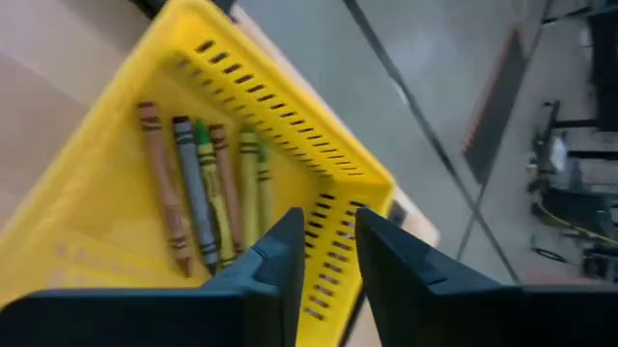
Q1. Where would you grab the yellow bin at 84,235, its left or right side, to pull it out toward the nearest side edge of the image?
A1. Left

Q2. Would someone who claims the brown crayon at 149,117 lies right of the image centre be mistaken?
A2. Yes

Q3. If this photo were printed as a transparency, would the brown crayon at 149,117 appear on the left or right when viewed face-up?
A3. Left

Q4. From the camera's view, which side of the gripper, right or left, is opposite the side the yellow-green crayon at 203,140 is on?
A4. Right

